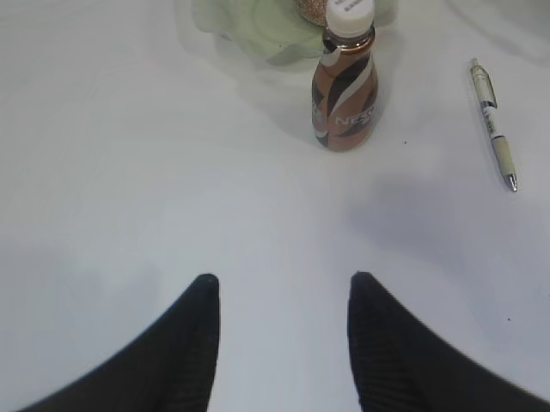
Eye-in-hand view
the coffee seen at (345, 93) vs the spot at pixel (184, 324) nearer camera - the spot at pixel (184, 324)
